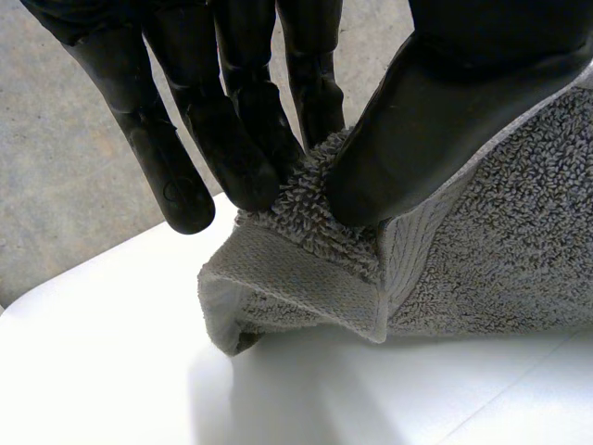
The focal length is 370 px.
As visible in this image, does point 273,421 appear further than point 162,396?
No

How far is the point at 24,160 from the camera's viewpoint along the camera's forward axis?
52.1 cm

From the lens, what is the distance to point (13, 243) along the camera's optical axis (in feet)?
1.791

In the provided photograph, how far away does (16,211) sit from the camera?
0.535 meters

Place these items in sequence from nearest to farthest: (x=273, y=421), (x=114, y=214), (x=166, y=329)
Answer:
(x=273, y=421), (x=166, y=329), (x=114, y=214)

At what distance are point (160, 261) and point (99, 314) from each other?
0.317 ft

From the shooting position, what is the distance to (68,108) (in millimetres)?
523

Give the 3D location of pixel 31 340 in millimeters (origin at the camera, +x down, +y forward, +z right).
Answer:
(135, 423, -313)

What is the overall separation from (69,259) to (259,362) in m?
0.468

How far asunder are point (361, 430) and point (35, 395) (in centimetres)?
30.6

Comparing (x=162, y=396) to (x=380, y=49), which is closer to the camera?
(x=162, y=396)

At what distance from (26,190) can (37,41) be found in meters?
0.209

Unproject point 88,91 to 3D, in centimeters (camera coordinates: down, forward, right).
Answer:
(-19.6, 52.7, -30.5)

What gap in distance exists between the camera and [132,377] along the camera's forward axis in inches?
11.82

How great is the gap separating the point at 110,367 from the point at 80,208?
0.337 metres

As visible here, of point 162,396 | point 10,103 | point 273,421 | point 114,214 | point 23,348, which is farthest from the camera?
point 114,214

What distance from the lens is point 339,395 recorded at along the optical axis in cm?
21.8

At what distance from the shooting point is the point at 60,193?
0.551 m

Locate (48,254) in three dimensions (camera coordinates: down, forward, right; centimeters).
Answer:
(4.6, 56.9, -39.2)

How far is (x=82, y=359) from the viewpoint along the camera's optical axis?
0.350 meters

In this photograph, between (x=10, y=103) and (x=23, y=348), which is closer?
(x=23, y=348)

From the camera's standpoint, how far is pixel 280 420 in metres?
0.217

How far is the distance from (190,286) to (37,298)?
0.301 meters
